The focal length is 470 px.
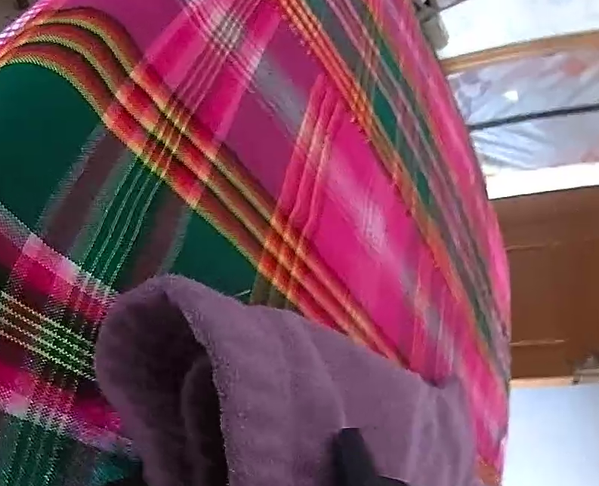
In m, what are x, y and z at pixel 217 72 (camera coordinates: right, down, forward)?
(-0.029, -0.063, 0.162)

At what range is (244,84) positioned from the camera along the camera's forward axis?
17.5 centimetres

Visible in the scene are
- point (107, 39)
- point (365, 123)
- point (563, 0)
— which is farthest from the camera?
point (563, 0)

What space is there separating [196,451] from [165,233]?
6.5cm

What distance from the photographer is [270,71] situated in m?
0.194

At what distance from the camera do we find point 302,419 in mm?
102

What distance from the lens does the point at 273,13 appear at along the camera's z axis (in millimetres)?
204

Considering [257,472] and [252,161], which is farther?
[252,161]

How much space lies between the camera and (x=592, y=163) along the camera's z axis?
181.9 centimetres

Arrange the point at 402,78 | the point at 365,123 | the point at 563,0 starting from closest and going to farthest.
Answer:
the point at 365,123 → the point at 402,78 → the point at 563,0

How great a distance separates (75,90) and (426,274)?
28.3cm

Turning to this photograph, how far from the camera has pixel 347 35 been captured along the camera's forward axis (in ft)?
0.919

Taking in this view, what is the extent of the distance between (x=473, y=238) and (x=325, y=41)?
35.8 cm

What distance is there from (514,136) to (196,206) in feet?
6.723

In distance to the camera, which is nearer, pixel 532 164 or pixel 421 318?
pixel 421 318

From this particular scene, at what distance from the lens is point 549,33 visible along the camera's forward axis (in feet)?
4.074

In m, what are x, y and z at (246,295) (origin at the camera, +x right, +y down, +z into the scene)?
(-0.018, 0.018, 0.157)

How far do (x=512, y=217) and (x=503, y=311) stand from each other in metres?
1.422

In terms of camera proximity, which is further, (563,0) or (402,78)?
(563,0)

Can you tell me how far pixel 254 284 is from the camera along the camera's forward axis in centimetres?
16.2

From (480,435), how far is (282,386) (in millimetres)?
461

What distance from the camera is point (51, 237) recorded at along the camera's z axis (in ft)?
0.322

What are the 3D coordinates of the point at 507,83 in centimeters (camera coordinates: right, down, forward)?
(84.9, -67.7, 169.8)
